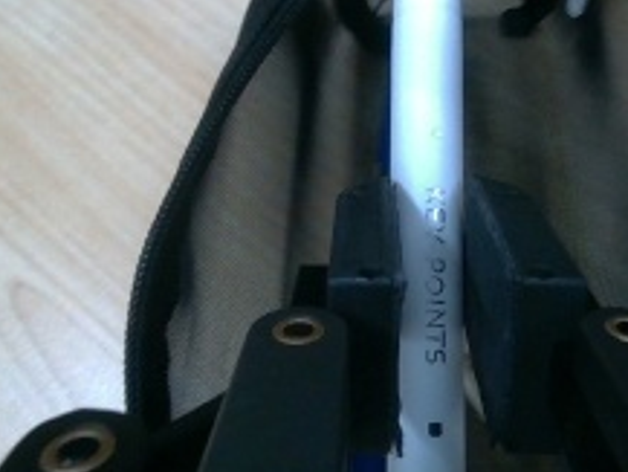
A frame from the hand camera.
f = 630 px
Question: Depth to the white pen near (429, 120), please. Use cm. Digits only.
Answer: 10.1

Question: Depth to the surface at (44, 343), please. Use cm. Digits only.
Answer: 17.2

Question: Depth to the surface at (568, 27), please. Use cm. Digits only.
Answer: 17.4

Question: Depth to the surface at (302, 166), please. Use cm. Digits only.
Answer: 17.5

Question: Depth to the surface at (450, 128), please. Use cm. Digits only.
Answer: 10.2

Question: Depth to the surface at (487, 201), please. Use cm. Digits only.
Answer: 9.1

